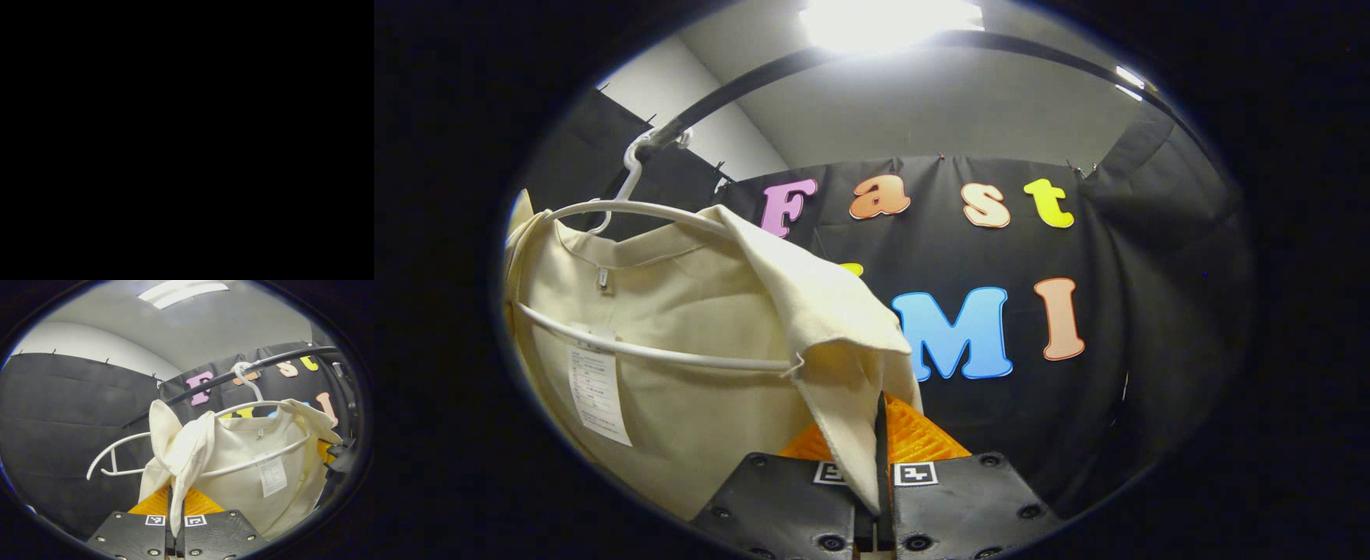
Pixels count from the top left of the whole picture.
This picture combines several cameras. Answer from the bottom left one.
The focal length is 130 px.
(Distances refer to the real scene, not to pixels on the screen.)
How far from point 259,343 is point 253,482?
2885mm

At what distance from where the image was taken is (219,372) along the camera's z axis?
42.04 inches

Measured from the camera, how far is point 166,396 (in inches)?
51.91

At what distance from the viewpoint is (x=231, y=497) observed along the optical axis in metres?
0.150

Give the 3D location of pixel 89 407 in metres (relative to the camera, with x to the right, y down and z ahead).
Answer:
(-0.709, -0.108, 0.708)

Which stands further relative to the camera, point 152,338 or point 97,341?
point 152,338

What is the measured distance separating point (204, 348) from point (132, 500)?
297.7 cm

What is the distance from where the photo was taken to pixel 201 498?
0.100 meters

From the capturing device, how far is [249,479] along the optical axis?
15.7 centimetres

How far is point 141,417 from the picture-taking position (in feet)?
1.297

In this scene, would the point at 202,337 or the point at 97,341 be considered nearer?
the point at 97,341

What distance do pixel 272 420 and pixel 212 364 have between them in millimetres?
1156

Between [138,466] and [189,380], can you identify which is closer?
[138,466]

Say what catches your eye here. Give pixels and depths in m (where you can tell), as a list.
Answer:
- white hanger (260,403)
- black rail (199,388): 0.265 m
- white care label (271,476)
- black cloth wall (62,407)
- cream shirt (237,466): 0.165 m

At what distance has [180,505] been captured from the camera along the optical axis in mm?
86

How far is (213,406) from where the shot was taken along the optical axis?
1.017 m

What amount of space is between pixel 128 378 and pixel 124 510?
4.454 feet

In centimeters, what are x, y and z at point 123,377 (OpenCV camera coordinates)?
(-64.3, -50.6, 109.1)
